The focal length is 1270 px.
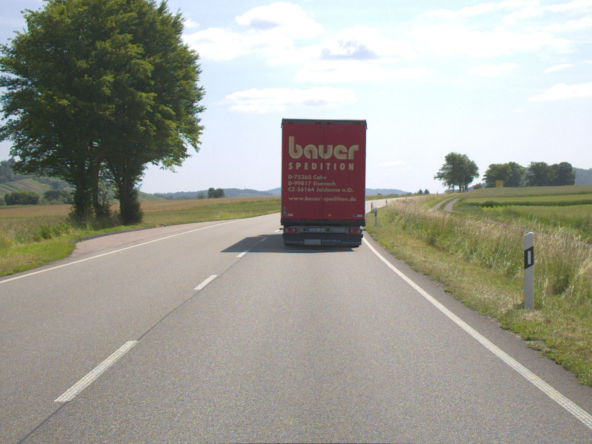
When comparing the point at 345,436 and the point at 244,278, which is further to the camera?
the point at 244,278

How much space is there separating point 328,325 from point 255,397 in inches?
226

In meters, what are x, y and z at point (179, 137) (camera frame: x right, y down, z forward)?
(-6.18, -4.46, 67.11)

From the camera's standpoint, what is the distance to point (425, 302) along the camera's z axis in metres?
19.3

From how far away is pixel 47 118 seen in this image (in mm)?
64351

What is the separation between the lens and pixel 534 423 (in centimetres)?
884

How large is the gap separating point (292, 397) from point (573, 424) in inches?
88.7

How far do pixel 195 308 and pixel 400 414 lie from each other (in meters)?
8.79

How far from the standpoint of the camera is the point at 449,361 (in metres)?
12.2

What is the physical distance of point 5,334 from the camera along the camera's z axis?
1440cm

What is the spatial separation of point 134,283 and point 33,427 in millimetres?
14337

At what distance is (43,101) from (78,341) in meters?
52.4

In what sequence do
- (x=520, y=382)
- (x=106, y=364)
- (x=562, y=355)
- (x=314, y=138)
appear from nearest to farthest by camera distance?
(x=520, y=382) < (x=106, y=364) < (x=562, y=355) < (x=314, y=138)

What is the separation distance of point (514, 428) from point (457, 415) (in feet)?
1.94

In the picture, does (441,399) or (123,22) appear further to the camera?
(123,22)

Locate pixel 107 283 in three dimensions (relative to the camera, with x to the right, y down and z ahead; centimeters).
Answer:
(-341, 111, 2295)

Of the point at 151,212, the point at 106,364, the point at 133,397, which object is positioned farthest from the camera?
the point at 151,212

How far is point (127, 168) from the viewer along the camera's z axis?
2838 inches

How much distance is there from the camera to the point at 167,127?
2614 inches

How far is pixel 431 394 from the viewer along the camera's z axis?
10.1 m

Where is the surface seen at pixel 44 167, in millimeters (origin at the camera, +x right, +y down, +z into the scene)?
(-13281, -2855, 66972)

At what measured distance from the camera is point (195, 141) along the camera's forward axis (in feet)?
257

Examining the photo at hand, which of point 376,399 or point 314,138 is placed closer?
point 376,399
